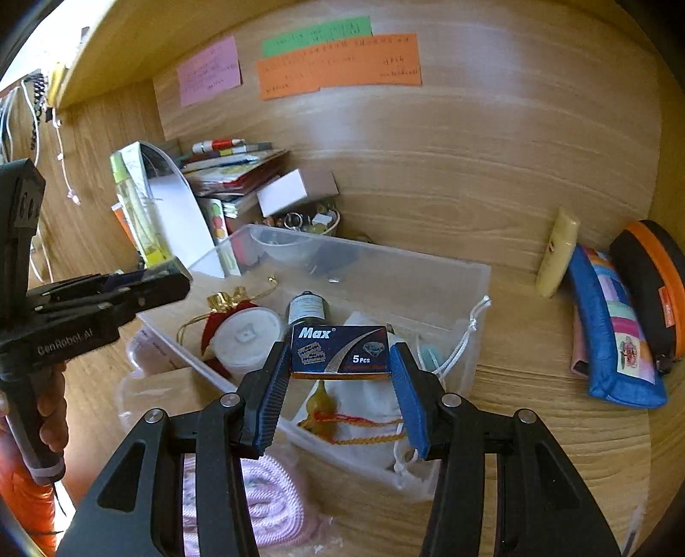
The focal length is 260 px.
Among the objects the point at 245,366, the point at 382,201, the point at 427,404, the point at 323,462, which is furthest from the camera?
the point at 382,201

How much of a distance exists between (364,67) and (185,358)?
31.8 centimetres

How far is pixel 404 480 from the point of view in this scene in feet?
0.27

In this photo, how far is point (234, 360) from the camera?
0.628 ft

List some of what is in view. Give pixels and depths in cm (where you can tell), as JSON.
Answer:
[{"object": "white round lid", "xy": [246, 334], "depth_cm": 20.9}, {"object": "yellow gourd charm", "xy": [321, 401], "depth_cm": 14.6}, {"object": "blue pouch", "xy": [617, 334]}, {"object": "black-orange case", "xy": [655, 283]}, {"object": "small dark bottle", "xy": [306, 309], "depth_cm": 20.2}, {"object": "pink cord", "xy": [257, 501]}]

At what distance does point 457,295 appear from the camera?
0.654ft

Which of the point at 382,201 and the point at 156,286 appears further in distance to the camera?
the point at 382,201

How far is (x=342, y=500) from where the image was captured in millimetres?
131

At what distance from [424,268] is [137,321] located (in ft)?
1.19

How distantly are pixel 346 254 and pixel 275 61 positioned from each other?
269 mm

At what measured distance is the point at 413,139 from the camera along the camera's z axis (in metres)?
0.25

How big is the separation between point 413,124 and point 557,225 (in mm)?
189

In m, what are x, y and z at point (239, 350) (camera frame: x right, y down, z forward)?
(-0.079, 0.052, 0.198)

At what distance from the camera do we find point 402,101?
22.8 centimetres

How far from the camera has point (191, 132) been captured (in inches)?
13.94

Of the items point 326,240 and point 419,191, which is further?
point 419,191

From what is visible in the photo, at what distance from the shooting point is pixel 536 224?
240mm

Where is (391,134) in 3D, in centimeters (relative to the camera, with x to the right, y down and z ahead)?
(5.9, -16.8, 25.9)
